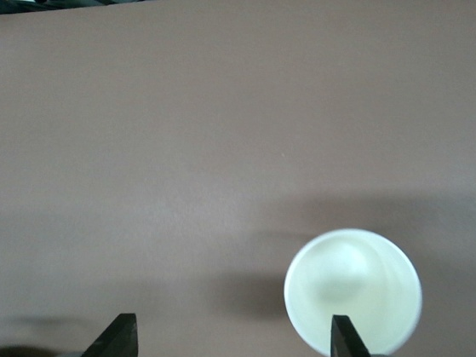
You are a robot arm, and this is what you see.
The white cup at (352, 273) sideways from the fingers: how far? Probably 9.1 cm right.
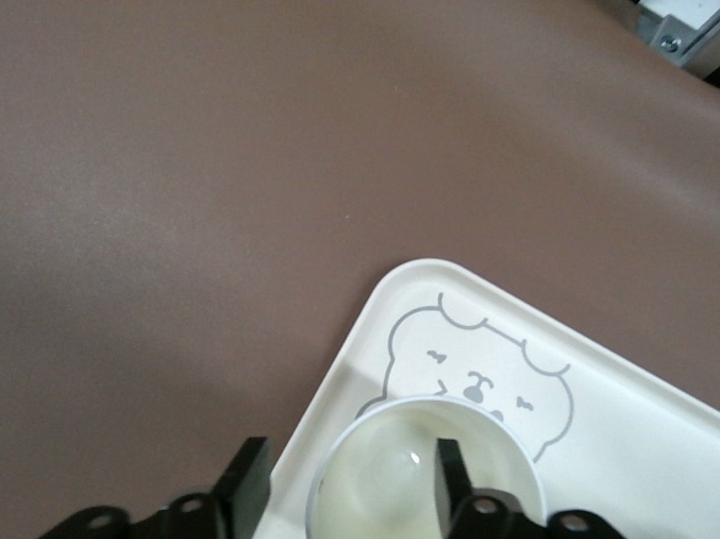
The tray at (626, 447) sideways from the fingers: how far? Probably 13.6 cm right.
